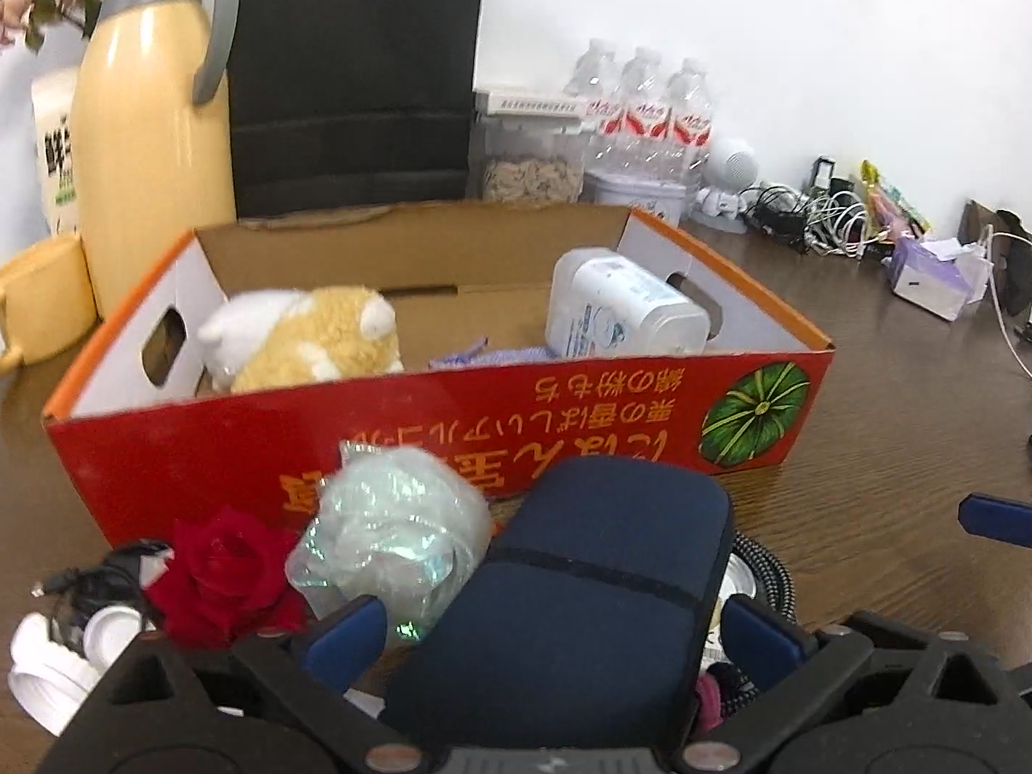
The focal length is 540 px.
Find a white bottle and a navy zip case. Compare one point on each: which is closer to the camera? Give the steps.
White bottle: at (623, 315), depth ≈ 24.6 cm
Navy zip case: at (580, 606), depth ≈ 13.7 cm
Compare the depths: 13.7 < 24.6
Closer: navy zip case
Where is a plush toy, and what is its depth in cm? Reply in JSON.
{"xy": [311, 337], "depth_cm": 21.0}
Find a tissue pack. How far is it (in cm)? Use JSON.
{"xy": [936, 279], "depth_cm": 54.6}
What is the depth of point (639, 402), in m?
0.206
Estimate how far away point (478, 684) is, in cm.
11.9
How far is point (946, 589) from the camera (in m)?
0.213
